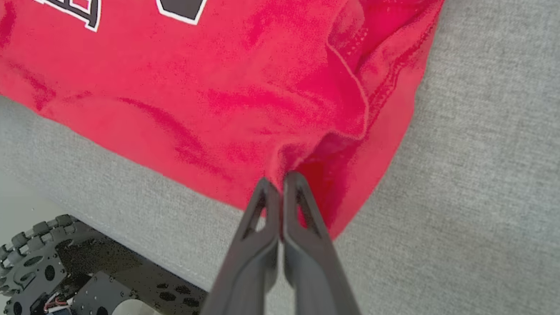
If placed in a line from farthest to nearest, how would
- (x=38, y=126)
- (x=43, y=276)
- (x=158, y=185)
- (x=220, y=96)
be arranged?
(x=43, y=276), (x=38, y=126), (x=158, y=185), (x=220, y=96)

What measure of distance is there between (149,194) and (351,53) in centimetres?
15.4

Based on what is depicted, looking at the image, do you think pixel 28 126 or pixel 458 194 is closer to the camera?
pixel 458 194

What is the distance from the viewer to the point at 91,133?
223 millimetres

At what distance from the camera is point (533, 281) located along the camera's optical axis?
0.481ft

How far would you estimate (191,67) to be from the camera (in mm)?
203

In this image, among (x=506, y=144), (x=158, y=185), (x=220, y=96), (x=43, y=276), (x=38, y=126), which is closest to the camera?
(x=506, y=144)

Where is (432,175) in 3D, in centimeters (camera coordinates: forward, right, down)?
(16.1, 6.9, 0.8)

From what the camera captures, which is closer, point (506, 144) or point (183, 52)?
point (506, 144)

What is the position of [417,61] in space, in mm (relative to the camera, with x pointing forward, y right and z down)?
(163, 64, -45)

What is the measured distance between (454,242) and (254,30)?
14.5 centimetres

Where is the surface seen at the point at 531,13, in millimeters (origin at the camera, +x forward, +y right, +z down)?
(149, 109, -62)

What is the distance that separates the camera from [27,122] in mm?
277

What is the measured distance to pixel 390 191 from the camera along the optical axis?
0.549 feet

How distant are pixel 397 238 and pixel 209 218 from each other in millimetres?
107

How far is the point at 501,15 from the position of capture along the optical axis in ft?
0.502

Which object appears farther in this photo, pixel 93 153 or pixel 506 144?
pixel 93 153

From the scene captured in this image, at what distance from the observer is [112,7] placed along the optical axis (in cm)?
22.5

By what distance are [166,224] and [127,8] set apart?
0.461 ft

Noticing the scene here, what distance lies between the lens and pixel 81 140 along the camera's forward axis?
0.828 feet

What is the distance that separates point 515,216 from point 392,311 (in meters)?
0.070

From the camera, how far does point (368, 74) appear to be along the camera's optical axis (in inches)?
6.52

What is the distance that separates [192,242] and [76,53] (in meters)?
0.153
